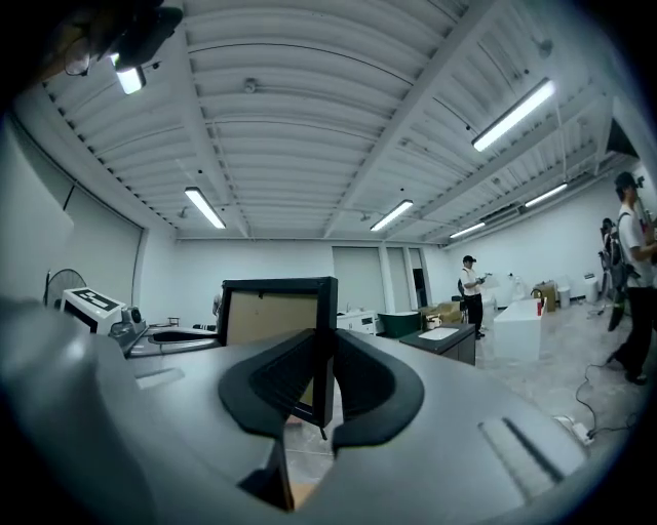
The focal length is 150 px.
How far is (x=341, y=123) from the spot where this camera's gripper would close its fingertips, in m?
1.88

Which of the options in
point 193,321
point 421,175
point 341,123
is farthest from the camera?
point 193,321

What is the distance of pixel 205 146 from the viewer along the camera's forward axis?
1.17 m

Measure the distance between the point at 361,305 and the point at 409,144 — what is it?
3.78 meters

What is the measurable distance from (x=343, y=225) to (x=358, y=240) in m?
0.88

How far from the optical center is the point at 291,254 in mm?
3904

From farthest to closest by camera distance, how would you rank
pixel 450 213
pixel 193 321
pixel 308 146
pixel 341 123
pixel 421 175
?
pixel 450 213 → pixel 193 321 → pixel 421 175 → pixel 308 146 → pixel 341 123

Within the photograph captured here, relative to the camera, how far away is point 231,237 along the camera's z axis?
337.3cm

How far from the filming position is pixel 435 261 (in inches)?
192.45

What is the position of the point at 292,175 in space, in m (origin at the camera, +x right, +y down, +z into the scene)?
(-0.502, -1.169, 2.021)

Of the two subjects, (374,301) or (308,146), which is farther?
(374,301)

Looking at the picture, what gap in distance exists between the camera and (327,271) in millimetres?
4042

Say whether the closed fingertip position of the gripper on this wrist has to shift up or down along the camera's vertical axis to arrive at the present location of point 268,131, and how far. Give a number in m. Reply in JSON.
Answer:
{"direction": "up", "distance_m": 1.384}

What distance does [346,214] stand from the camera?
324.2 cm

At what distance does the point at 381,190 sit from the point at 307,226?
1904mm

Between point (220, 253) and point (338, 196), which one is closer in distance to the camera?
point (338, 196)

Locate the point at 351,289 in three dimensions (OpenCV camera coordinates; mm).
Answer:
(664, 871, 4184)

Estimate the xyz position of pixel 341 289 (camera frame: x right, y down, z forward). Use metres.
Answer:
(0.372, 0.851, 4.099)

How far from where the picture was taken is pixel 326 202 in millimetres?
2754

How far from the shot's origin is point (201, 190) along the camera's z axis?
1937 mm

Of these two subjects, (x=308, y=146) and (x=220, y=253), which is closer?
(x=308, y=146)

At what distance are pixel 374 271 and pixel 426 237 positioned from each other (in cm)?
217.0

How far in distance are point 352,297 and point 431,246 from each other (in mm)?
3560

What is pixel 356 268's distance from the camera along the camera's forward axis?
14.380 feet

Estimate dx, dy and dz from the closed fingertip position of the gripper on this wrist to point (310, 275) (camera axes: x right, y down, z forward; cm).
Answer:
(-42.3, 38.6, 379.4)

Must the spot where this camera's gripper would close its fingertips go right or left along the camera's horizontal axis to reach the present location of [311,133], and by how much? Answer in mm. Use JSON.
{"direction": "left", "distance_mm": 164}

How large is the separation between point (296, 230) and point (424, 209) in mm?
3093
